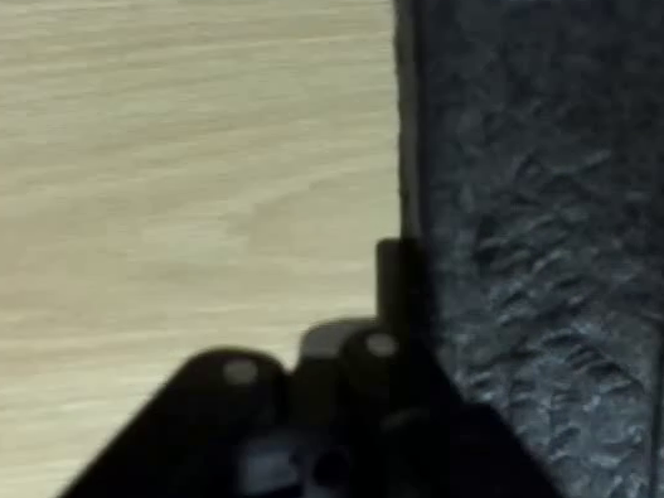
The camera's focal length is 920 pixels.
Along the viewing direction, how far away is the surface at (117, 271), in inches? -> Approx. 12.4 inches.
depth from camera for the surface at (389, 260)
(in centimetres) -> Approx. 15.6 centimetres.
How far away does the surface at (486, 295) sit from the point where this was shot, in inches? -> Approx. 5.9 inches.
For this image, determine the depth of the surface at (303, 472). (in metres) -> Approx. 0.119 metres.
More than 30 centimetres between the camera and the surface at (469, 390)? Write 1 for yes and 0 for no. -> 0
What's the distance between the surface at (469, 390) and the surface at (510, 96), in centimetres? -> Approx. 5.2 centimetres.
